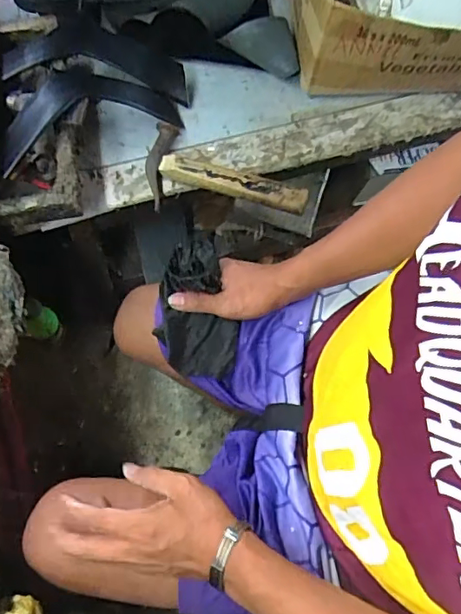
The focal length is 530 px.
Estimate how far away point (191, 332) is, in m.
0.63
